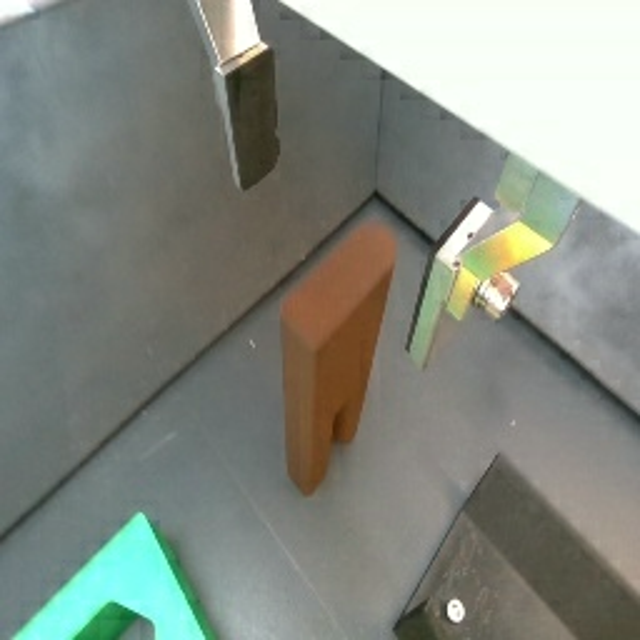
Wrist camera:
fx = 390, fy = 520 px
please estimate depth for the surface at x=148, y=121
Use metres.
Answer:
0.29 metres
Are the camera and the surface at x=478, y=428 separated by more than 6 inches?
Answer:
yes
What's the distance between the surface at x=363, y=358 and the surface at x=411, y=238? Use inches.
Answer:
8 inches
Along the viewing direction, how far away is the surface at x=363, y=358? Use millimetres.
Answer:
218 millimetres
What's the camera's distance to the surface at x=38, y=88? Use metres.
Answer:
0.25 metres
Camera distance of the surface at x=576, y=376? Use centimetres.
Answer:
33 centimetres
